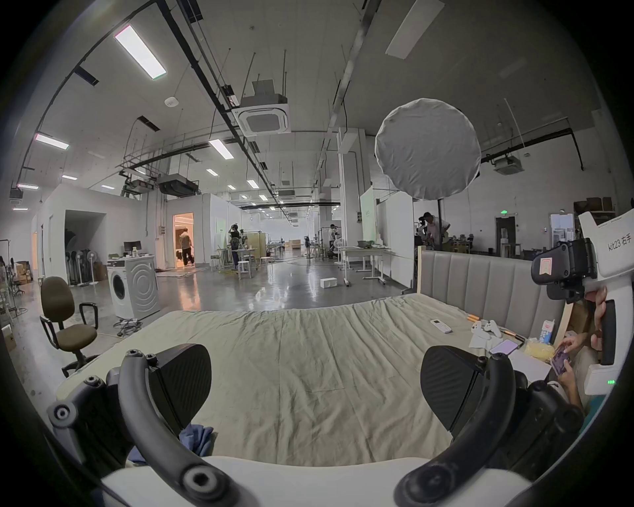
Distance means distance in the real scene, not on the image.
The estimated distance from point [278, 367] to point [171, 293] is 13 feet.
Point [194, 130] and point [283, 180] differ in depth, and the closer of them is point [194, 130].
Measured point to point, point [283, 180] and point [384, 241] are 20 feet apart.
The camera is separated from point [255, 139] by 21 feet.
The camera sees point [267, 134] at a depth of 11 feet.
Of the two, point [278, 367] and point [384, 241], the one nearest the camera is point [278, 367].
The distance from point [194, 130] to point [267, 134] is 13 feet.
